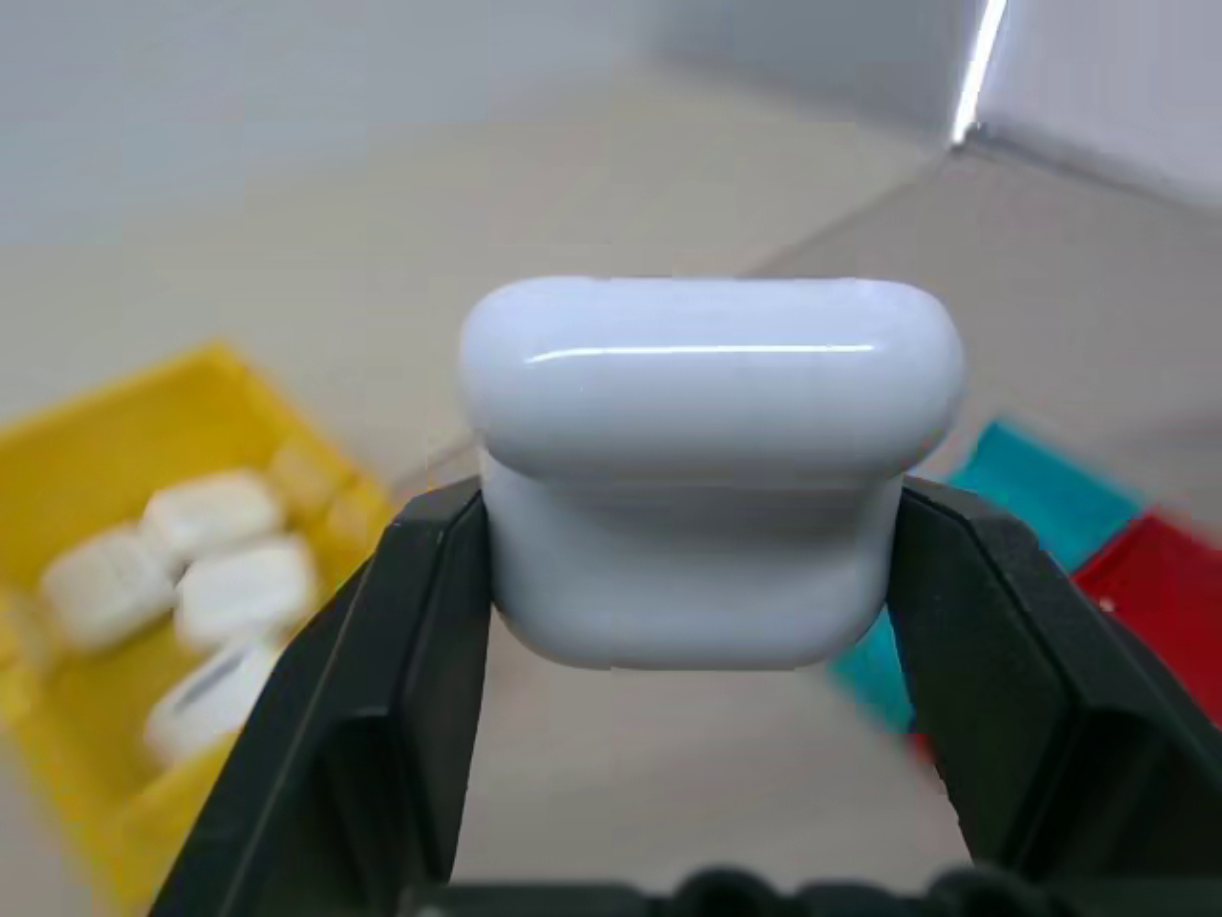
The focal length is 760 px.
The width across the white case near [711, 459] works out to 0.045 m.
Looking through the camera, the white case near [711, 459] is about 0.074 m away.
